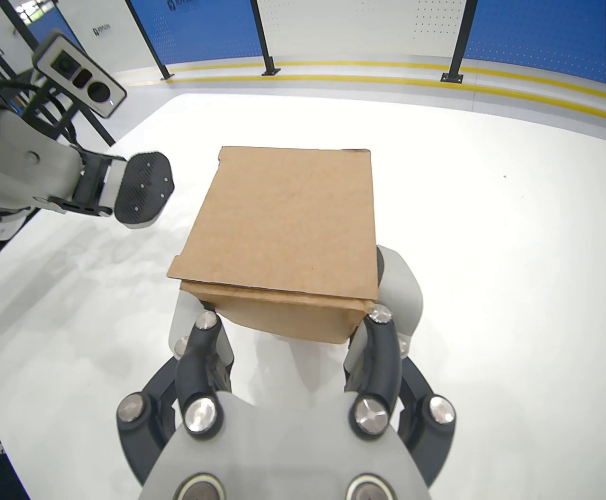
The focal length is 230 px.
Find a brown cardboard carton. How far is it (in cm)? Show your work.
Position in the image: (280, 249)
Edge pixels: (186, 242), (375, 247)
Apparent size = √((375 - 186)² + (247 - 242)²) = 189 px
True size ≈ 7.9 cm
Depth = focal length × true size / apparent size = 230 × 7.9 / 189 = 9.6 cm
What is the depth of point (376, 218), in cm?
24.4
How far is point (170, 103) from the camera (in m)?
0.455
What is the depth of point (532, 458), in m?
0.125
